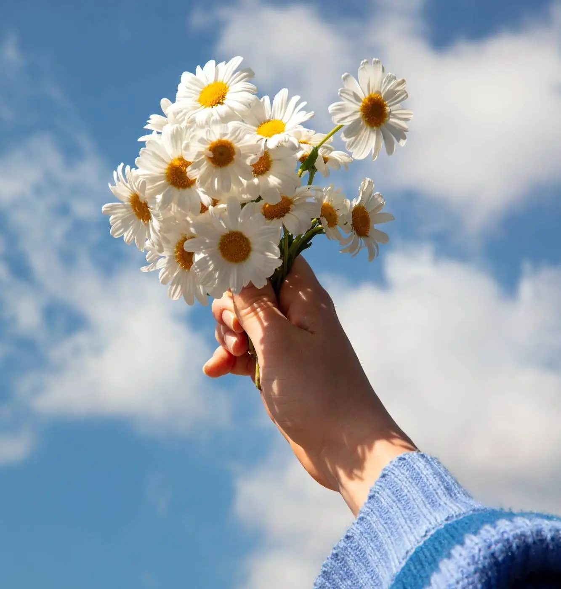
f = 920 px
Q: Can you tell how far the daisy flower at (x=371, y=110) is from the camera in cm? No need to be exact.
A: around 53 cm
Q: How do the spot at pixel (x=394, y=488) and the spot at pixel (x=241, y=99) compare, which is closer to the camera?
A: the spot at pixel (x=394, y=488)
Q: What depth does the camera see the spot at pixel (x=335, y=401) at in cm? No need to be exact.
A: around 50 cm
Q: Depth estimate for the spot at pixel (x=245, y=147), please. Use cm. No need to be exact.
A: around 49 cm
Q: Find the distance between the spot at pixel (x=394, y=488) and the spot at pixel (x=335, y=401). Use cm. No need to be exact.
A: around 7 cm
